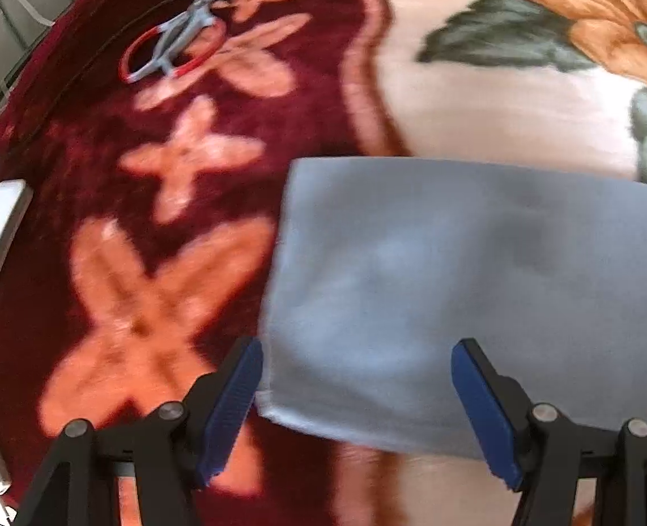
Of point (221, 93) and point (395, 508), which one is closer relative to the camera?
point (395, 508)

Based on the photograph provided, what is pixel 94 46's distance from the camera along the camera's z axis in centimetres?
25.8

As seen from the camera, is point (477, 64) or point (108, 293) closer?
point (108, 293)

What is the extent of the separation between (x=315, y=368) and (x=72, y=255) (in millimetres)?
168

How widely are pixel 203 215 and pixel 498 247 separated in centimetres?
16.2

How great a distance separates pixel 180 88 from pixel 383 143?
0.175 meters

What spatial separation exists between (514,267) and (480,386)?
0.089 m

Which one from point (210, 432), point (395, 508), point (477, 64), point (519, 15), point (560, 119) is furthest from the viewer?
point (519, 15)

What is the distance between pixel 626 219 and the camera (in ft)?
0.487

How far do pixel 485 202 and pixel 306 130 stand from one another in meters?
0.119

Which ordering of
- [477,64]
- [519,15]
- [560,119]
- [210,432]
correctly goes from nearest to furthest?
[210,432] → [560,119] → [477,64] → [519,15]

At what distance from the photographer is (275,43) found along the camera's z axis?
259 millimetres

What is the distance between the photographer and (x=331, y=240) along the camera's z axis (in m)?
0.170

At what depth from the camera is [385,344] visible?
148 mm

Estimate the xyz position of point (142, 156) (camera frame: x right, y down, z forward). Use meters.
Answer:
(-0.131, -0.074, 0.216)

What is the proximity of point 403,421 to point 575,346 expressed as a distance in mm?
92

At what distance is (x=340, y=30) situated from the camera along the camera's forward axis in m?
0.261

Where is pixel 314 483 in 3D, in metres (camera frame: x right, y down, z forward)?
(-0.006, 0.100, 0.134)

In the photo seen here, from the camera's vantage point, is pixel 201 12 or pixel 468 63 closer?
pixel 468 63

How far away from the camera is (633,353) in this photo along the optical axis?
0.401ft

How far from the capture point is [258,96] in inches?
9.02

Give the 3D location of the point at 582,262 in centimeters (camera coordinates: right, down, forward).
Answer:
(13.7, 0.1, 14.7)

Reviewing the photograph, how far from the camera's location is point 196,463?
0.064 meters
